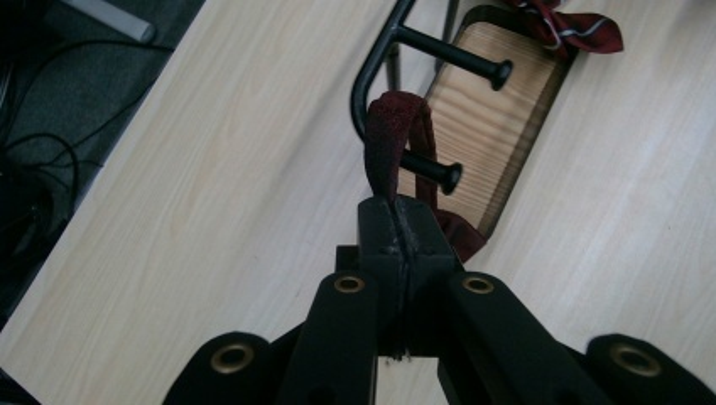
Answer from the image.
which one closer to camera, pixel column 166, row 280 or the peg at column 434, row 171? Reply in plain English.
Between pixel column 166, row 280 and the peg at column 434, row 171, the one that comes first in depth is the peg at column 434, row 171.
farther from camera: pixel column 220, row 95 than pixel column 583, row 112? (Y/N)
Y
From the peg at column 434, row 171, how far is pixel column 166, row 280? (in centimetres) Reply in plain English.
The peg at column 434, row 171 and pixel column 166, row 280 sit about 32.5 cm from each other.
What's the distance to pixel column 679, row 196 from the camera position? (in centimetres) Reply in plain English.
From where the picture was taken, pixel column 679, row 196 is about 29.4 cm away.
So how far away from us is pixel column 16, row 294 in this picture? (in centimetres) Reply in plain English.
The range from the camera to pixel column 16, row 294 is 116.0 cm.
